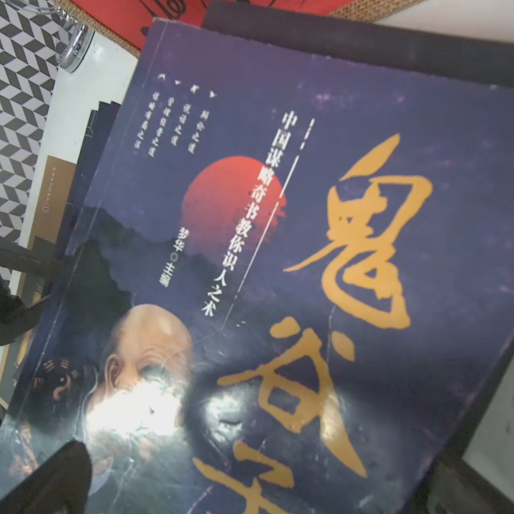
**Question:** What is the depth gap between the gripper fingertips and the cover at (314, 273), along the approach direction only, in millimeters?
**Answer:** 19 millimeters.

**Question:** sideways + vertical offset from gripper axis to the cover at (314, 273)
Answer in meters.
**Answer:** 0.027 meters right; 0.046 meters up.

